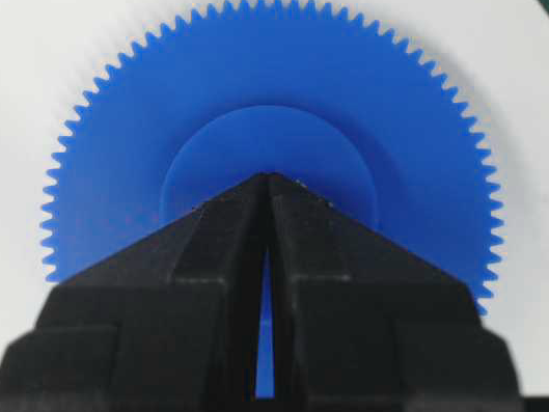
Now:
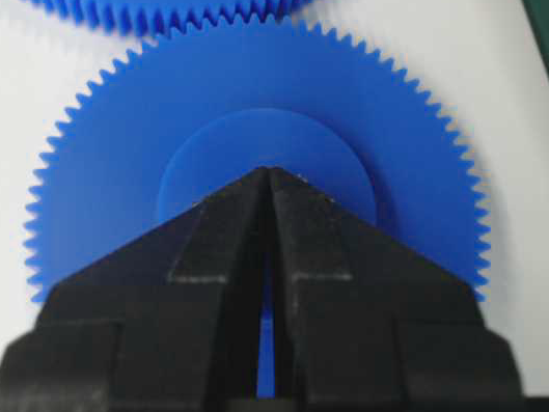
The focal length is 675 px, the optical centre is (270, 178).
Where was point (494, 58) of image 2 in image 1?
out of view
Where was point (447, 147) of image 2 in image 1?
moved
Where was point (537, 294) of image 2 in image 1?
out of view
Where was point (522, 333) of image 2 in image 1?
out of view
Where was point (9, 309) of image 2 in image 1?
out of view
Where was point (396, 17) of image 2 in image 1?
out of view
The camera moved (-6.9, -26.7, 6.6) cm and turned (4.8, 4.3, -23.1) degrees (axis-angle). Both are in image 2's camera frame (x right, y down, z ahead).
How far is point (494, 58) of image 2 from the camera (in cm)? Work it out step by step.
Same point in image 1: out of view, so can't triangulate
Estimated depth ≈ 19.9 cm
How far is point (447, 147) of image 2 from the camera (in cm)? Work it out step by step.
Same point in image 1: it moved, so can't triangulate
Estimated depth ≈ 17.5 cm
